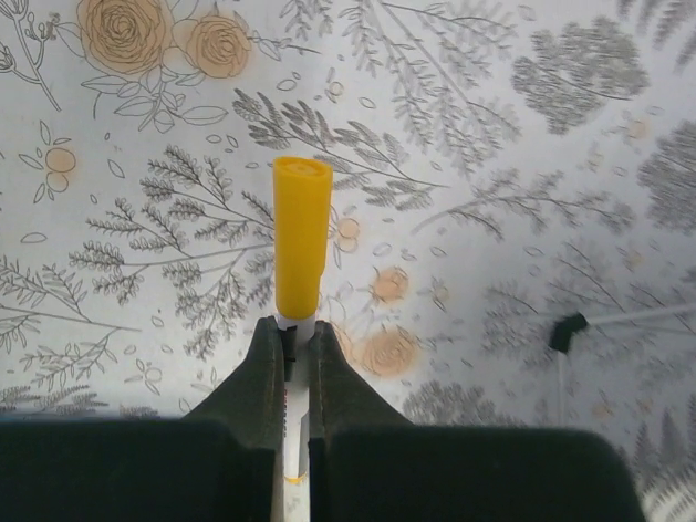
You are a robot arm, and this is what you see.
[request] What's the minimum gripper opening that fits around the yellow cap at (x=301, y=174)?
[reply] about 1.2 centimetres
